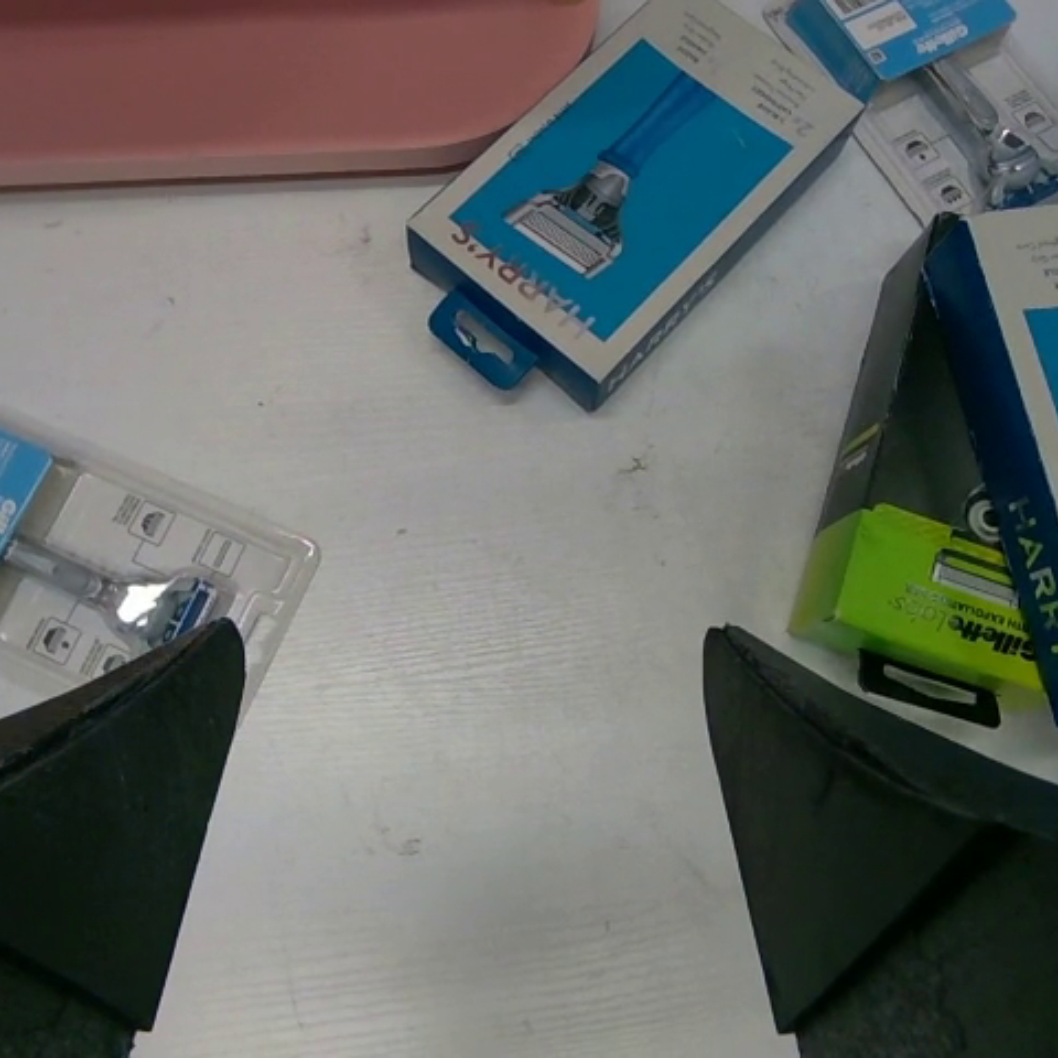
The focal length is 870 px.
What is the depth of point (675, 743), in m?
0.36
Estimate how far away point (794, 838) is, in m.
0.10
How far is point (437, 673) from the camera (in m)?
0.36
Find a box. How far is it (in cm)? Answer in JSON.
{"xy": [580, 241], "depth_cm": 37.3}
